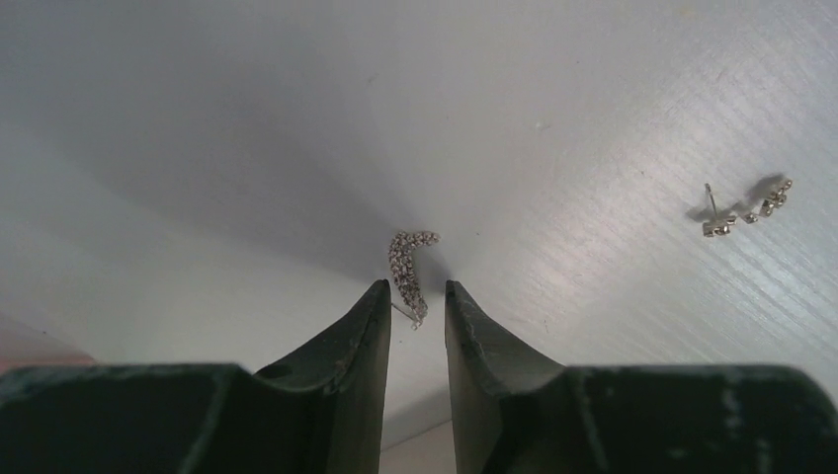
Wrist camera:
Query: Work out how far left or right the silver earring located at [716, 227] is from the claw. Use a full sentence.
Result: To be in line with the silver earring located at [716, 227], the fingertips should slide 3.6 inches to the right.
